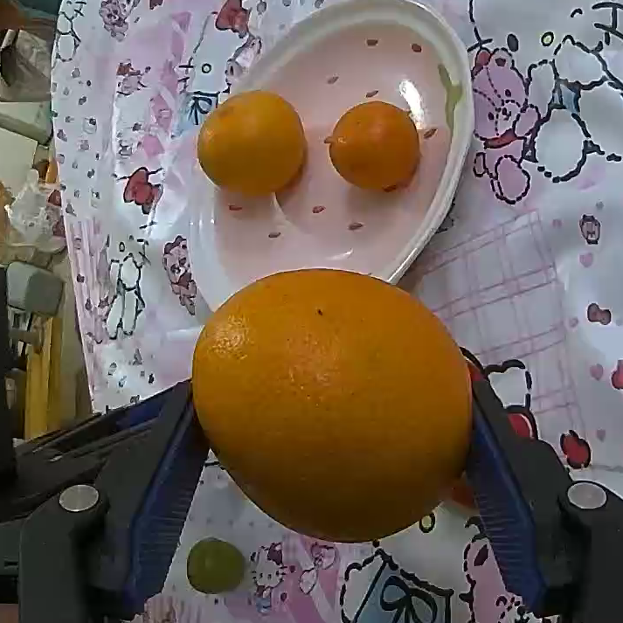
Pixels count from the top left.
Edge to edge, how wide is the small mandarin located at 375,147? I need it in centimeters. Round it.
4 cm.
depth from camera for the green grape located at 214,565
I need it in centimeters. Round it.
24 cm.
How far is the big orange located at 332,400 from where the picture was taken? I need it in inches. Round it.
4 in.
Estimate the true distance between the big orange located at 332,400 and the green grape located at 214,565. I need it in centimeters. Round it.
21 cm.
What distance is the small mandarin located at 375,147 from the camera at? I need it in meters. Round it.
0.24 m.
